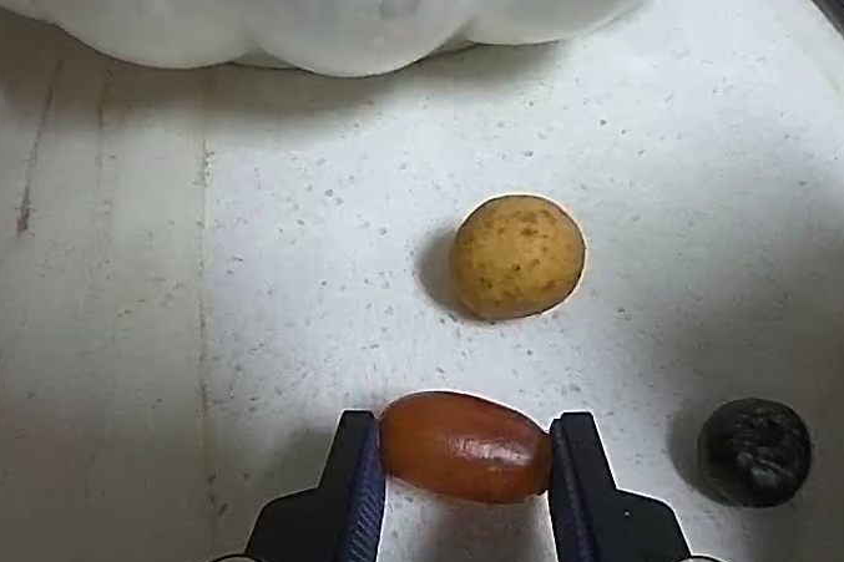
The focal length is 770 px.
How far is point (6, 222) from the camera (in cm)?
16.8
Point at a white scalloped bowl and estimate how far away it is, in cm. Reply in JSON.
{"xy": [348, 4], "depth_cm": 13.9}
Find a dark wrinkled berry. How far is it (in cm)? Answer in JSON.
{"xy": [753, 452], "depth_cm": 12.8}
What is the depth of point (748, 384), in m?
0.152
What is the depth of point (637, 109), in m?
0.203
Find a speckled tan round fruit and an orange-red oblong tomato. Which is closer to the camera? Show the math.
Speckled tan round fruit: pixel (517, 257), depth: about 14.4 cm
Orange-red oblong tomato: pixel (463, 446), depth: about 11.7 cm
Comparison: 11.7 < 14.4
Answer: orange-red oblong tomato
